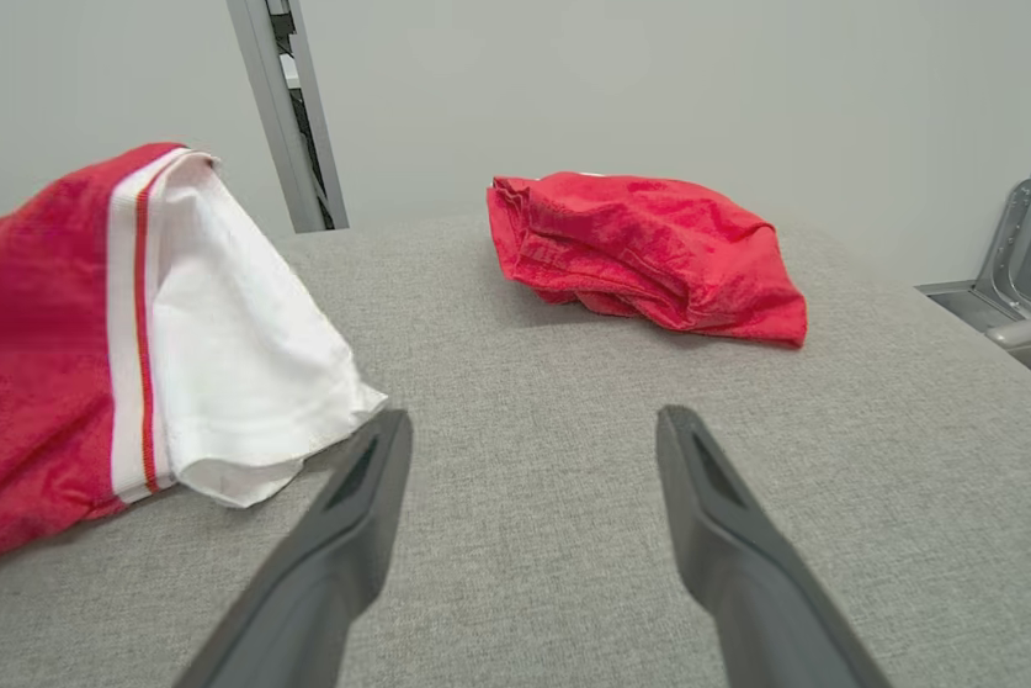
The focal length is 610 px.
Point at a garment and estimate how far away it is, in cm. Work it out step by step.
Pixel: (638, 245)
Opposite edges: (491, 229), (785, 270)
Span in pixels = sqrt((785 - 491)^2 + (270 - 229)^2) = 297 px
Actual span: about 15.2 cm
Depth = focal length * actual span / span in pixels = 610 * 15.2 / 297 = 31.2 cm
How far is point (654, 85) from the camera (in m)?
0.725
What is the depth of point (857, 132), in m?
0.793
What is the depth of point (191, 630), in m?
0.187
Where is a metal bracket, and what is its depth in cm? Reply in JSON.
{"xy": [994, 285], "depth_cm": 96.4}
